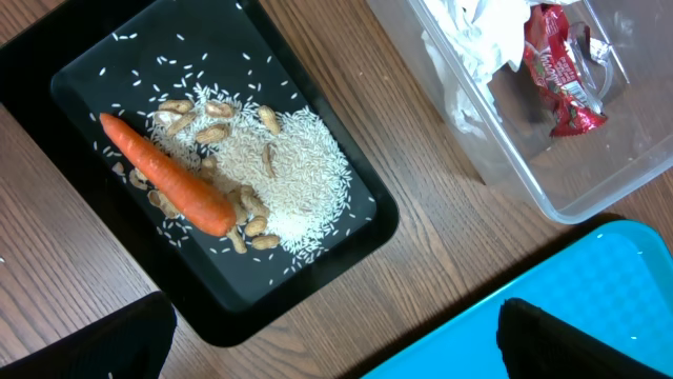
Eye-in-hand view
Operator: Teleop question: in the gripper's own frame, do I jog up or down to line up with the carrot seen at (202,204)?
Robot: down
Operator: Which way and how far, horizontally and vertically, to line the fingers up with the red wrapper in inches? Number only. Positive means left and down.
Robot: -6.7, -0.8
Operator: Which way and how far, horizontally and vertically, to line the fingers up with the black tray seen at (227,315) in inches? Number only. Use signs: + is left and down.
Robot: 3.9, 6.4
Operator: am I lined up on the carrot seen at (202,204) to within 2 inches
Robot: no
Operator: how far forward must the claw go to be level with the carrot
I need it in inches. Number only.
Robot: 6.3
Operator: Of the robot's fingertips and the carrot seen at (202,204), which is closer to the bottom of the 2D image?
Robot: the robot's fingertips
